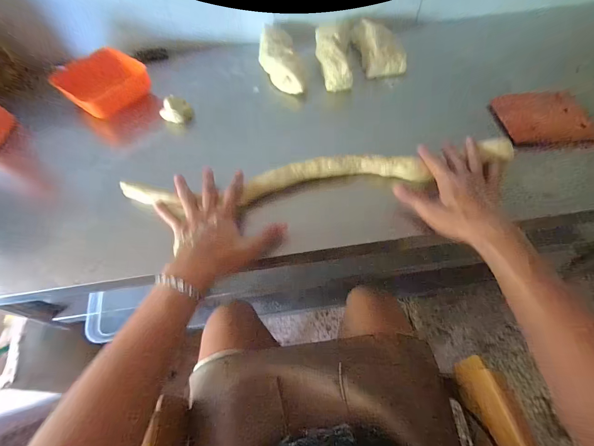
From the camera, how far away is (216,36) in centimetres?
71.7

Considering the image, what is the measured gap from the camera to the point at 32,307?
0.662 meters

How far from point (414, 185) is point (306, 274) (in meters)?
0.632

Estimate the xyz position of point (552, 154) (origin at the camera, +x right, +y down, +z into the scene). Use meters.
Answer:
(0.450, -0.121, 0.496)

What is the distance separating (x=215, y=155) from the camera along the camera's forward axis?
1.822 feet

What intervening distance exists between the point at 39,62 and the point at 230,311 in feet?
2.589

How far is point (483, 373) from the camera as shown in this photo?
431 mm

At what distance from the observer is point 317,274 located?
100.9cm

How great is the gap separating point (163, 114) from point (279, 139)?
23.6 centimetres

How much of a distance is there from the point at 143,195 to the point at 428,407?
563 mm

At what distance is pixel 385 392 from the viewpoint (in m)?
0.457

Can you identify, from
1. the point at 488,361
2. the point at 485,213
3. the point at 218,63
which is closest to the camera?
the point at 485,213

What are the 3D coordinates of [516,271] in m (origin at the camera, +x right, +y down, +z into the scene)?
(0.250, 0.056, 0.321)

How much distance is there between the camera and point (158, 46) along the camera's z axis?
0.685m

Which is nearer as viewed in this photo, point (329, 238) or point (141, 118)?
point (329, 238)

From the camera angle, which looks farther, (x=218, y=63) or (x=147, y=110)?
(x=218, y=63)

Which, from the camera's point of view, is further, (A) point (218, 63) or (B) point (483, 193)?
(A) point (218, 63)

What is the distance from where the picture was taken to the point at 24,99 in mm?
715

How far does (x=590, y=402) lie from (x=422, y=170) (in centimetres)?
31.6

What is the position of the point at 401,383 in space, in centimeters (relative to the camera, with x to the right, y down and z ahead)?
(17.4, 26.8, 47.1)

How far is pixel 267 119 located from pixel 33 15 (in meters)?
0.642

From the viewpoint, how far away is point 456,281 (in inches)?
42.52

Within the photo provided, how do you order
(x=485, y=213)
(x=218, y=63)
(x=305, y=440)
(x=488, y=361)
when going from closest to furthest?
(x=485, y=213) < (x=305, y=440) < (x=218, y=63) < (x=488, y=361)
